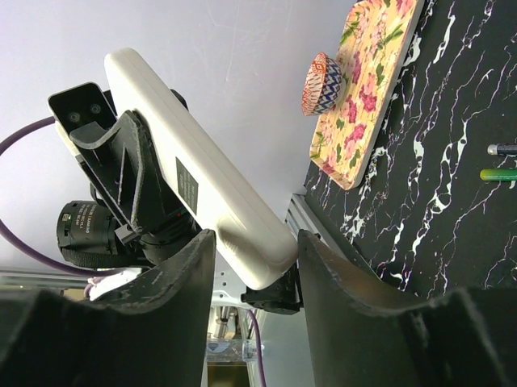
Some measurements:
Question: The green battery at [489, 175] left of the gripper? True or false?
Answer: false

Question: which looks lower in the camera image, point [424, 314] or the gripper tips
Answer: Point [424, 314] is lower in the camera image.

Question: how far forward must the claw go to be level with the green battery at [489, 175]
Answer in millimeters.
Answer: About 113 millimeters along the axis.

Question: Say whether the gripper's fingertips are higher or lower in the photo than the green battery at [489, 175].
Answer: The gripper's fingertips are lower in the photo.

